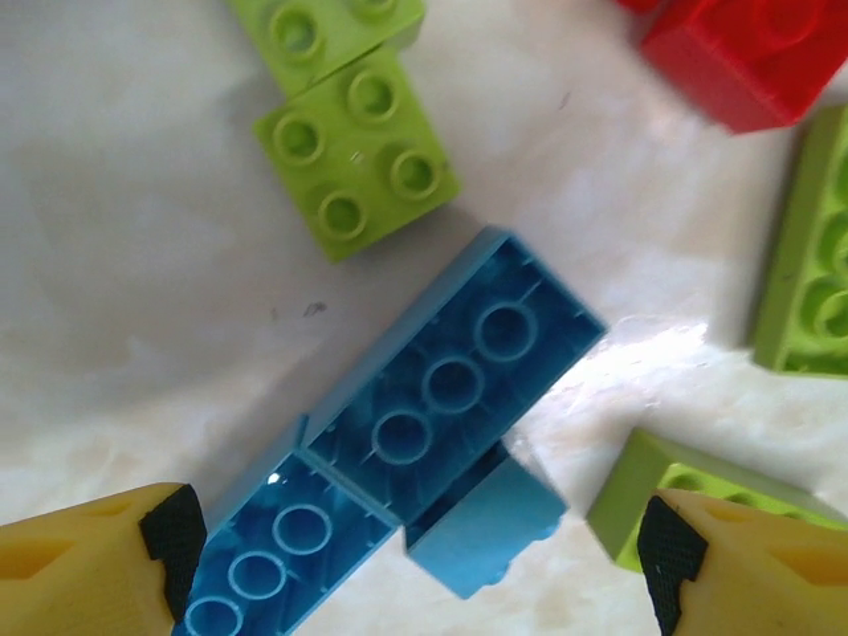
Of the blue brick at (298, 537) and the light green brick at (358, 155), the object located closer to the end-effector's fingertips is the blue brick.
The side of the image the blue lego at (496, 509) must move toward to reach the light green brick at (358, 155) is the left.
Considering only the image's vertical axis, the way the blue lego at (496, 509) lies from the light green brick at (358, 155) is down.
